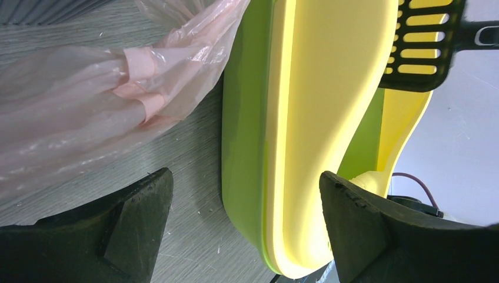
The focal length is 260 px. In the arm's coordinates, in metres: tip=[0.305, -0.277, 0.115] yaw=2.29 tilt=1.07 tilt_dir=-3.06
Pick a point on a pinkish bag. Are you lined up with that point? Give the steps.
Pinkish bag: pixel (92, 100)
Spot straight below the gripper: (161, 157)
Offset right in the image ≈ -0.089 m
Offset up in the image ≈ 0.034 m
Image right, in the arm's axes = (cos(yaw), sin(yaw)) = (cos(2.29), sin(2.29)) = (-0.659, 0.752)
Image up, in the arm's axes = (-sin(yaw), cos(yaw)) = (-0.752, -0.659)
Move = offset right × image right + offset up × image up = -0.089 × (-0.659, 0.752) + 0.034 × (-0.752, -0.659) = (0.033, -0.089) m
Goal = tip + move = (0.305, -0.277) + (0.033, -0.089) = (0.338, -0.366) m
Length of the move = √(0.033² + (-0.089)²) = 0.095 m
Lined up (within 0.02 m)? 0.095 ≥ 0.02, so no
